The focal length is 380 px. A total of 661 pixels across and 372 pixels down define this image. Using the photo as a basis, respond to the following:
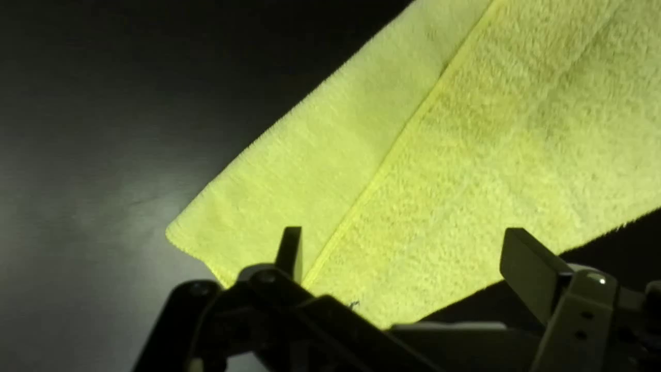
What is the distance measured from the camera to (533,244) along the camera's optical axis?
14.0cm

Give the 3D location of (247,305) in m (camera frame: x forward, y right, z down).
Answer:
(0.111, -0.025, 0.034)

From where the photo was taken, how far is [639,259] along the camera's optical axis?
24.2cm

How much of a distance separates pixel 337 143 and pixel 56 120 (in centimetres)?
17.0

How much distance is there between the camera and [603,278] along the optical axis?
115 millimetres

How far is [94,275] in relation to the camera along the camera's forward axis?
26.4 centimetres

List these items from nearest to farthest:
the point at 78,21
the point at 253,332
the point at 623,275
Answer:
the point at 253,332
the point at 78,21
the point at 623,275

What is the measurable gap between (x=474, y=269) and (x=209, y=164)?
7.20 inches

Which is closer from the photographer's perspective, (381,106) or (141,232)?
(381,106)

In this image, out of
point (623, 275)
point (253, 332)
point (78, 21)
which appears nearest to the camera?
point (253, 332)

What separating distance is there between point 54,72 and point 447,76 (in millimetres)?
224

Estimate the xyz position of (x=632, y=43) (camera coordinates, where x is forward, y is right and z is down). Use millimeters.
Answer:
(200, 158, -77)

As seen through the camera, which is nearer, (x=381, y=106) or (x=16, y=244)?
(x=381, y=106)

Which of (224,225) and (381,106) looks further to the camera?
(224,225)

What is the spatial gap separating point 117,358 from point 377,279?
207 millimetres

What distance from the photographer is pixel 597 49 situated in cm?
20.2

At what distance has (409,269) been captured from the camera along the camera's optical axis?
0.25m

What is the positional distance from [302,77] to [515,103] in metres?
0.12

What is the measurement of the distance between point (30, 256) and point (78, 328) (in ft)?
0.21

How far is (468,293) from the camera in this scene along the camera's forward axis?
254 millimetres

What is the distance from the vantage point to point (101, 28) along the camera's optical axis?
210 mm

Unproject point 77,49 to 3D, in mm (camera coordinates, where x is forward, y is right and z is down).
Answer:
(214, -145, -79)

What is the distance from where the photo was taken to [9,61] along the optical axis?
21.8 cm
